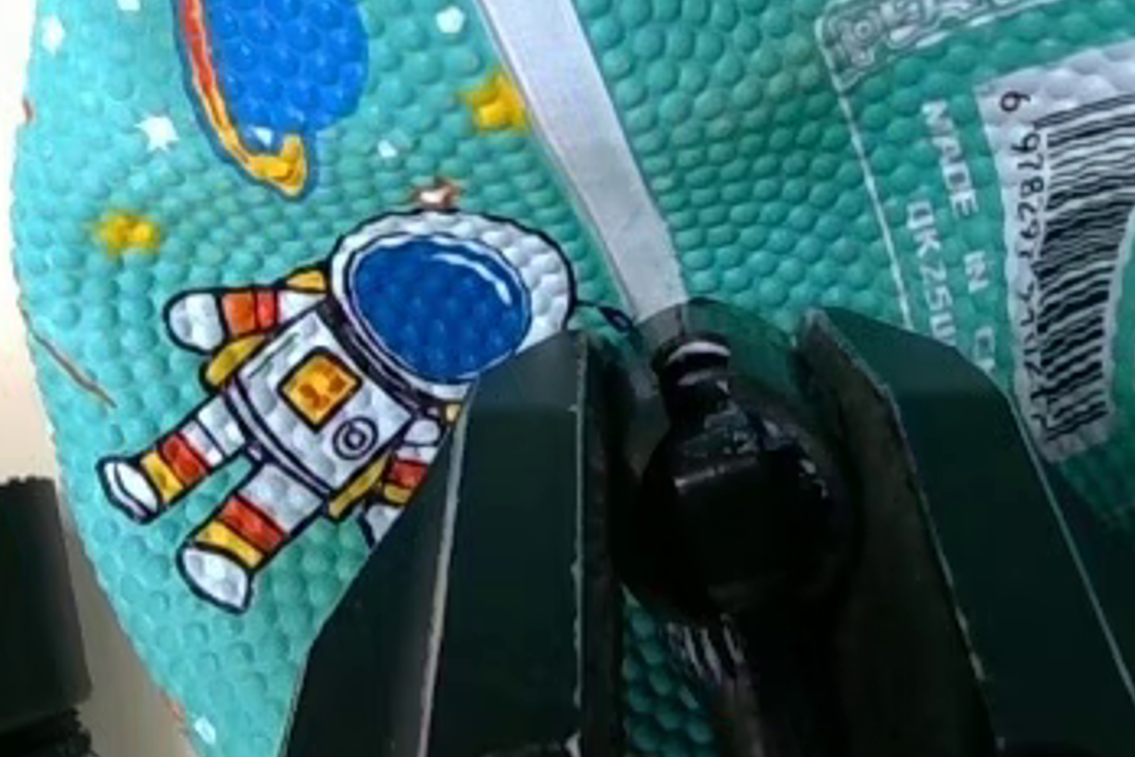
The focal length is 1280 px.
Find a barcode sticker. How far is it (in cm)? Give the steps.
Location: (1081, 132)
Endpoints: (1070, 67), (1115, 413)
Span in the image = √((1115 − 1070)² + (413 − 67)²) = 349 px
True span ≈ 2.4 cm
Distance = focal length × true span / span in the image = 1280 × 2.4 / 349 = 8.8 cm
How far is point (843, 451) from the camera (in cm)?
8.3
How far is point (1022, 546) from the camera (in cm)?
6.8
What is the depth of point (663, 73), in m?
0.096
